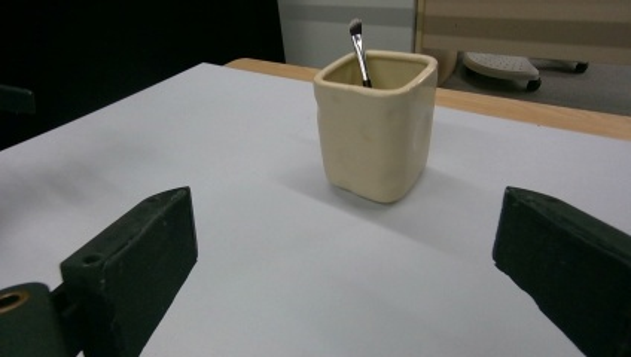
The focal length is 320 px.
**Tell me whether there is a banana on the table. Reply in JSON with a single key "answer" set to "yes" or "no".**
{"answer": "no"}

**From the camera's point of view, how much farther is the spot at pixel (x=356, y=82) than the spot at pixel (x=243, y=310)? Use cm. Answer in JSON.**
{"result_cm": 7.5}

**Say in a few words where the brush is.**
In the cream cup

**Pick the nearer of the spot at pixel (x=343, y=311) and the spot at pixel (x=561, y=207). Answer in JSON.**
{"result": "spot at pixel (x=561, y=207)"}

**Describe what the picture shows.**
A cream, rounded-square cup holding a small brush stands on a white tabletop, with the dark jaws of a gripper at the left and right edges of the view.

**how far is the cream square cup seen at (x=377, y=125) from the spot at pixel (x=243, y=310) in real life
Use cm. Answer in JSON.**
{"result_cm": 16.0}

